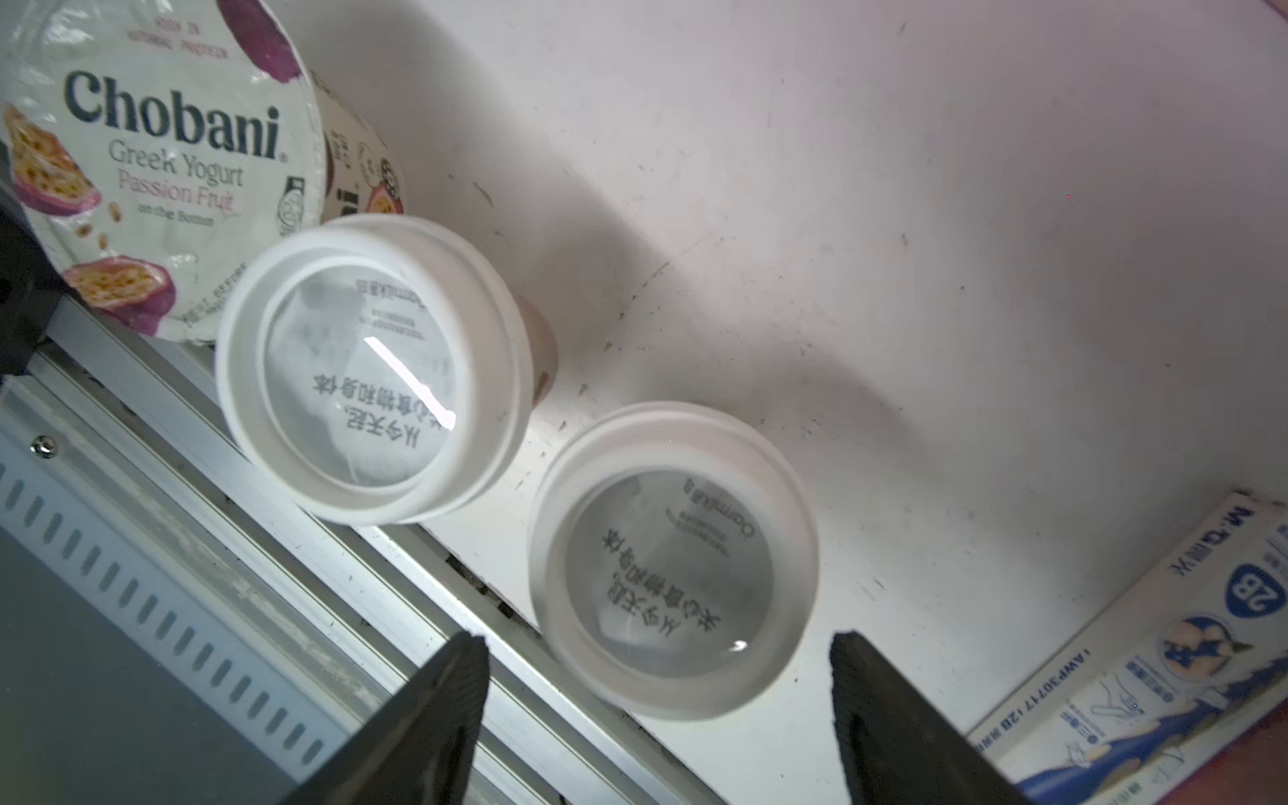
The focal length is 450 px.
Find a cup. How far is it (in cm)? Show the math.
Pixel: (674, 559)
Opposite edges: (528, 553), (818, 570)
Span in the image = √((818 − 528)² + (570 − 553)²) = 290 px
Actual span ≈ 6.6 cm
Depth = focal length × actual span / span in the image = 450 × 6.6 / 290 = 10.2 cm
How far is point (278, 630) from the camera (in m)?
0.20
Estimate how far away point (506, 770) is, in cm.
20.2
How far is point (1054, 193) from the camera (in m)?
0.15
